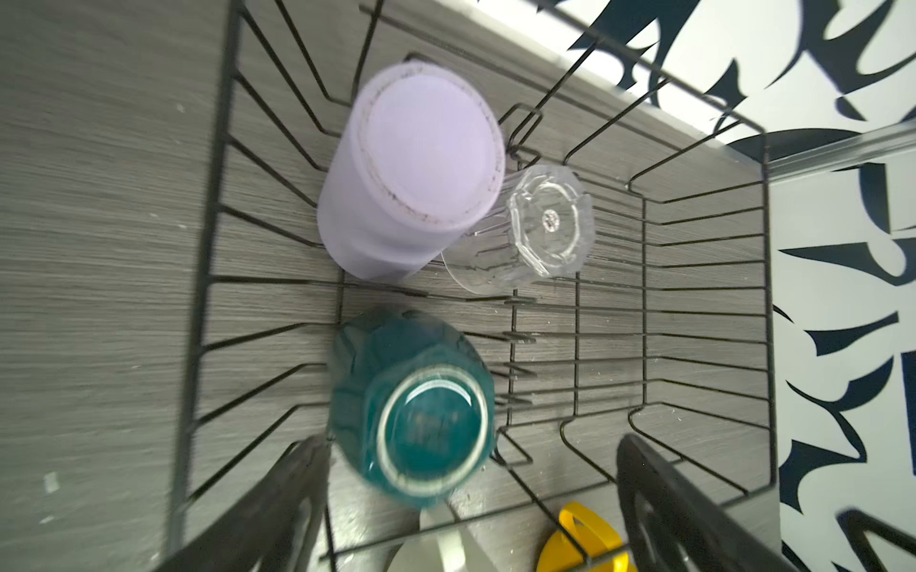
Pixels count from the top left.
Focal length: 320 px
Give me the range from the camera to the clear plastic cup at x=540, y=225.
Somewhere near 0.196 m.
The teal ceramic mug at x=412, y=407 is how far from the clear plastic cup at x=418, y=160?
Roughly 0.088 m in a straight line.
